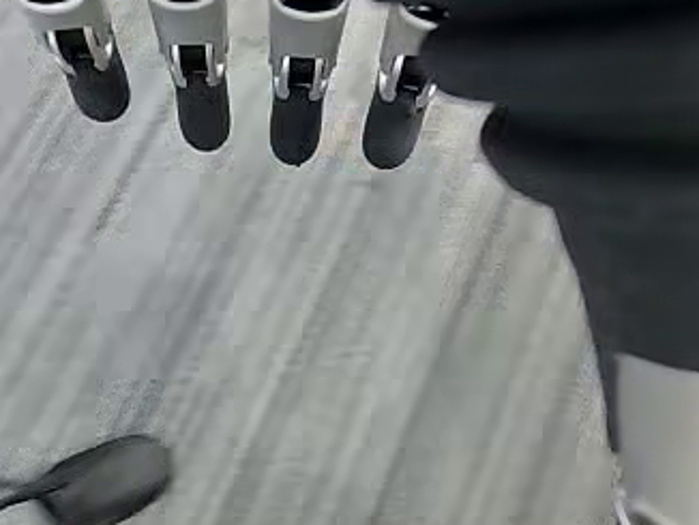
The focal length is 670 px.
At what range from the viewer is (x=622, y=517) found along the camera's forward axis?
0.084 meters

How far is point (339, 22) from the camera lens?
0.514ft

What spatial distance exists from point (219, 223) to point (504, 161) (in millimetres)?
558

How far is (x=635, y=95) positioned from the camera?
0.066m

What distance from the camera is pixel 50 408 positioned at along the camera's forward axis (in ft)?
1.758

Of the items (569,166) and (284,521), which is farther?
(284,521)

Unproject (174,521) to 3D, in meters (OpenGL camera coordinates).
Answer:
(-0.145, -0.216, -0.534)

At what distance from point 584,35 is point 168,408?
542 mm

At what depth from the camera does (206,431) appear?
0.560m

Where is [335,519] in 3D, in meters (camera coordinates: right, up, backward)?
(-0.012, -0.218, -0.561)

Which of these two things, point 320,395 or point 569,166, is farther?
point 320,395

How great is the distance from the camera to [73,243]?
0.578 meters

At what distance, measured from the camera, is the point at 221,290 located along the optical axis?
1.965 ft

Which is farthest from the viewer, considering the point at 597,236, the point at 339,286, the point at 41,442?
the point at 339,286

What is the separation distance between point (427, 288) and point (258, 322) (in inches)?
6.35

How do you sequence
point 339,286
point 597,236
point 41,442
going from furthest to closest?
point 339,286 → point 41,442 → point 597,236

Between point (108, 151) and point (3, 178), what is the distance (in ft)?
0.318

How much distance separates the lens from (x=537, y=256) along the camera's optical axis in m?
0.668

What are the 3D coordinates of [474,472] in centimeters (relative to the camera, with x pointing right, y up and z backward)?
(10.6, -18.1, -59.2)

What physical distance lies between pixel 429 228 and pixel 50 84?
38.1cm

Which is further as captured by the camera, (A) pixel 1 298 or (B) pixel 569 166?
(A) pixel 1 298

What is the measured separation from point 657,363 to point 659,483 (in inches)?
0.56

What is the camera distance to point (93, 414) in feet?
1.780
